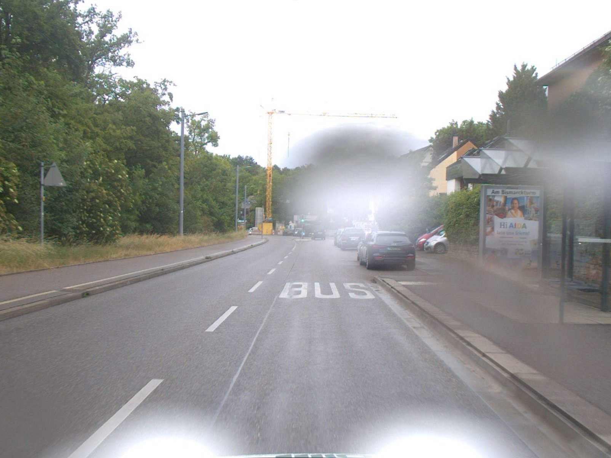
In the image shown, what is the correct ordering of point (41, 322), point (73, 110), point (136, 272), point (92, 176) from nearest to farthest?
point (41, 322), point (136, 272), point (92, 176), point (73, 110)

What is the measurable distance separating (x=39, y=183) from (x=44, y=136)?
7.40 feet

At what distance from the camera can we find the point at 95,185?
90.0 feet

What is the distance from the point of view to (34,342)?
25.5 ft

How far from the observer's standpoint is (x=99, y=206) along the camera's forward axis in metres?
27.4

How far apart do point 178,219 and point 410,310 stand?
105 ft

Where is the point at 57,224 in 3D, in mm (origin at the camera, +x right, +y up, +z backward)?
(-9960, 171, -24517)

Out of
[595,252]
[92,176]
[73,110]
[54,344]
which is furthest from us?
[73,110]

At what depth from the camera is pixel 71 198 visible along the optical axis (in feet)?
82.6

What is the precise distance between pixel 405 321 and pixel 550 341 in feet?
10.5

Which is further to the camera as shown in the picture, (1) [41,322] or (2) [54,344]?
(1) [41,322]

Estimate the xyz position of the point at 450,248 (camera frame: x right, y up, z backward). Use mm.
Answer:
(7518, -948, -32261)

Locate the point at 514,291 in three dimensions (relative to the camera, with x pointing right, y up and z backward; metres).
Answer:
(4.75, -1.35, -14.11)

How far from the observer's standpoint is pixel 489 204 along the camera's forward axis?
1371 cm

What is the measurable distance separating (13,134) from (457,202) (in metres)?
19.6

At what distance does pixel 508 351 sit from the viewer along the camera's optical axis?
7.00 meters

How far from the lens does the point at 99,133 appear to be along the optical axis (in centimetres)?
3517

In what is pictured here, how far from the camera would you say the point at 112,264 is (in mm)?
22270

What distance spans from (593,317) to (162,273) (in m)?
13.8

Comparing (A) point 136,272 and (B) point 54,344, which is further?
(A) point 136,272

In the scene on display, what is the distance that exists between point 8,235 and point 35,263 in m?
1.70

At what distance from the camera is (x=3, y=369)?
20.6ft

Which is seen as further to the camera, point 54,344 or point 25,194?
point 25,194
